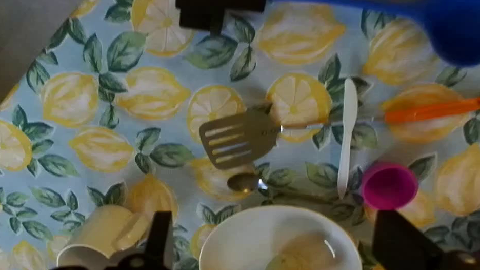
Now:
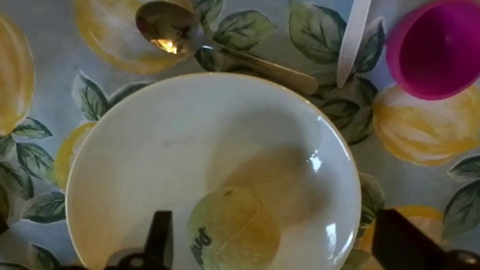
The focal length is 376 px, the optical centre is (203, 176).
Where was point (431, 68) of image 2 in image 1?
[390, 189]
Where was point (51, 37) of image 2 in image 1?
[185, 188]
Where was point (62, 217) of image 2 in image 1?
[195, 269]
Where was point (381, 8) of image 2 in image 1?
[357, 161]
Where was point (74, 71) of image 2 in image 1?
[197, 202]
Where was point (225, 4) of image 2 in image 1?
[271, 166]
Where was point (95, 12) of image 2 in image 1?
[206, 176]
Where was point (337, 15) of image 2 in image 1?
[332, 166]
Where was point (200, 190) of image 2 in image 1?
[269, 253]
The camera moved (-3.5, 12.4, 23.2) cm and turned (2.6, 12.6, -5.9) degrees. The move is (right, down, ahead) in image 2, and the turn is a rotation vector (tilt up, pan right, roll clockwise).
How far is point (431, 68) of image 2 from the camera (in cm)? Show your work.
Match in image 1: (390, 189)
Lens distortion: small
With the camera's turn undone = (390, 189) rotated by (-2.6, -12.6, 5.9) degrees = (293, 218)
Disparity in y = 218 - 68 = 150 px
Pixels from centre = 218 - 176 = 42 px
Depth = (focal length · move down - pixels from centre · move ahead) / disparity = (376 · 12.4 - 42 · 23.2) / 150 = (4662.4 - 974.4) / 150 = 3688 / 150 = 24.6 cm
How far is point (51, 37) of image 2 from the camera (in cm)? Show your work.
Match in image 1: (185, 188)
Lens distortion: small
With the camera's turn undone = (185, 188) rotated by (-2.6, -12.6, 5.9) degrees = (98, 200)
Disparity in y = 200 - 37 = 163 px
Pixels from centre = 200 - 176 = 24 px
Depth = (focal length · move down - pixels from centre · move ahead) / disparity = (376 · 12.4 - 24 · 23.2) / 163 = (4662.4 - 556.8) / 163 = 4105.6 / 163 = 25.2 cm
